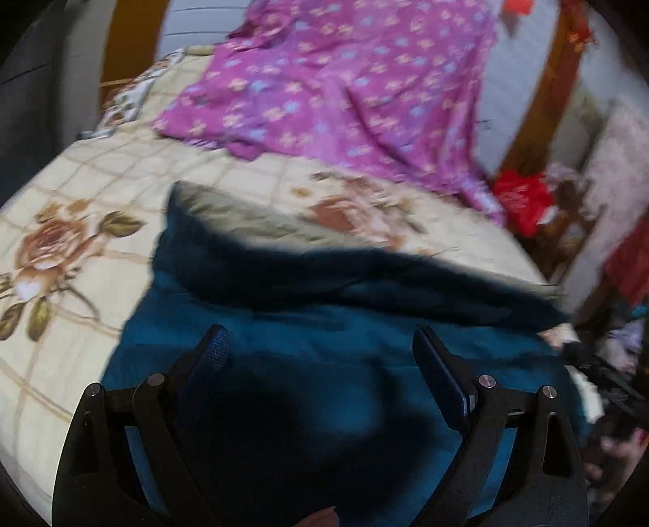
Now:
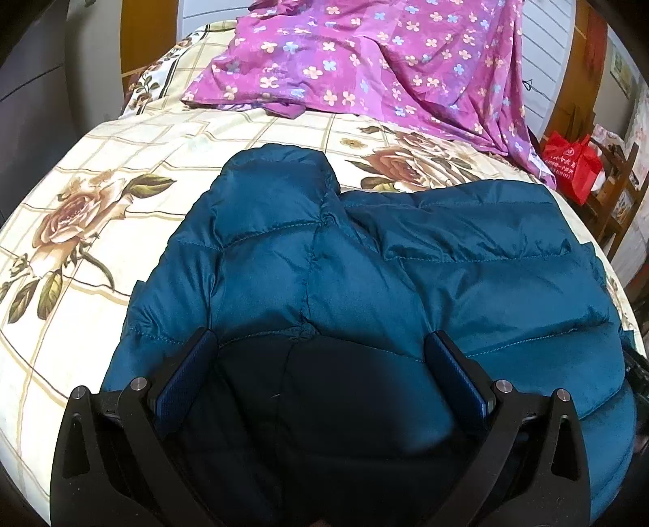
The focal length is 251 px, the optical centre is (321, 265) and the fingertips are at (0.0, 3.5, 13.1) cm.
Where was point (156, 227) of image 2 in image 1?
[132, 268]
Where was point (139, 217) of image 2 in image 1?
[116, 257]
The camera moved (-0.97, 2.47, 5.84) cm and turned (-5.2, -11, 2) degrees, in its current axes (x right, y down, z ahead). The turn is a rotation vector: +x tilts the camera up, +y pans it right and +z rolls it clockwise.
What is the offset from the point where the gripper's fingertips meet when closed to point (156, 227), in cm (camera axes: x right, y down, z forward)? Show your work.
Match in image 1: (132, 268)
Lens distortion: too large to triangulate
Depth ≈ 19.6 cm
Right of the camera ≈ -15.4 cm
Down from the camera ≈ -3.6 cm
Offset = (right, down, depth) - fingertips = (-15.4, -3.6, 19.6) - (0.0, 3.5, 13.1) = (-15.4, -7.1, 6.5) cm
If I closed now, would that point be between the fingertips? no
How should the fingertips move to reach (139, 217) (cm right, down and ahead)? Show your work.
Match in image 1: (116, 257)
Lens distortion: too large to triangulate
Depth ≈ 20.1 cm
Right of the camera ≈ -18.4 cm
Down from the camera ≈ -4.8 cm
Offset = (right, down, depth) - fingertips = (-18.4, -4.8, 20.1) - (0.0, 3.5, 13.1) = (-18.4, -8.3, 7.0) cm
If I closed now, would that point be between the fingertips? no
